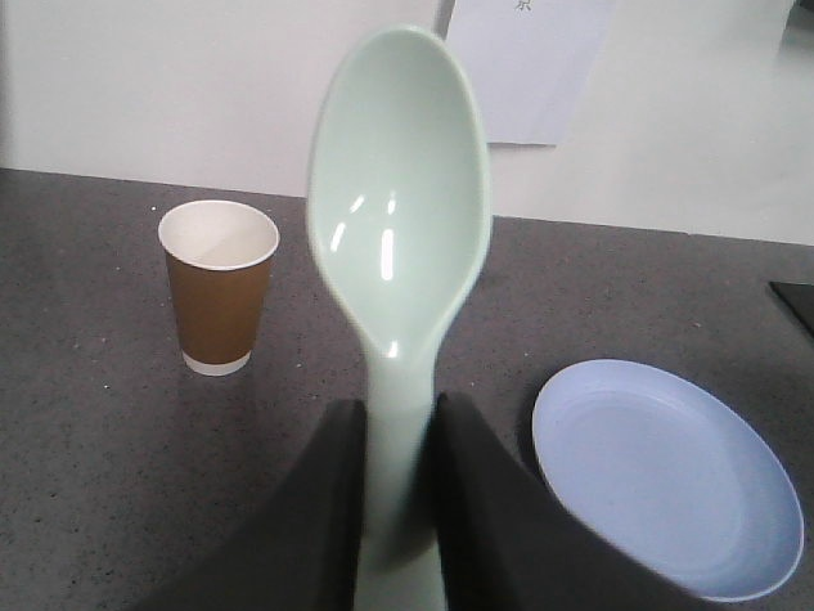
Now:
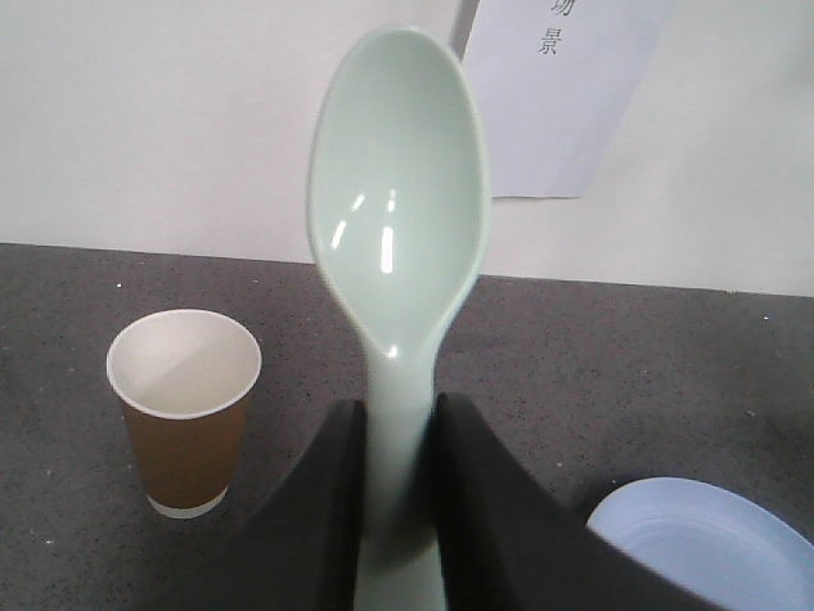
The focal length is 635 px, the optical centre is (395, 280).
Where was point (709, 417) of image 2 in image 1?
[659, 326]
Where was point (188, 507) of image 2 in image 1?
[217, 363]
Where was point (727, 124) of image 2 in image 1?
[679, 75]
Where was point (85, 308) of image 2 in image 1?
[126, 224]
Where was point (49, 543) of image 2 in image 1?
[106, 387]
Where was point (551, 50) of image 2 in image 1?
[526, 7]
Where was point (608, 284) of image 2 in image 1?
[580, 224]
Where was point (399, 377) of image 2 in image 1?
moved
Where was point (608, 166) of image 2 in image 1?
[577, 113]
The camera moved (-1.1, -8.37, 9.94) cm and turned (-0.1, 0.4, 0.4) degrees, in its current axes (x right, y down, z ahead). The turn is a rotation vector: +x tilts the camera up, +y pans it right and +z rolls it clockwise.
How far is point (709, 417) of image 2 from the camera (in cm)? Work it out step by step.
Match in image 1: (659, 326)
Lens distortion: small
Without the rotation = (659, 326) rotated by (0.1, -0.4, -0.4) degrees = (654, 323)
Parallax in y = 323 - 417 = -94 px
Pixels from centre = 323 - 280 = 43 px
Depth = (focal length * move down - pixels from centre * move ahead) / parallax = (635 * (-8.37) - 43 * 9.94) / (-94) = (-5314.95 - 427.42) / (-94) = -5742.37 / (-94) = 61.1 cm
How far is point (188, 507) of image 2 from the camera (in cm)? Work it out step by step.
Match in image 1: (217, 363)
Lens distortion: small
Without the rotation = (217, 363) rotated by (0.1, -0.4, -0.4) degrees = (213, 363)
Parallax in y = 363 - 507 = -144 px
Pixels from centre = 363 - 280 = 83 px
Depth = (focal length * move down - pixels from centre * move ahead) / parallax = (635 * (-8.37) - 83 * 9.94) / (-144) = (-5314.95 - 825.02) / (-144) = -6139.97 / (-144) = 42.6 cm
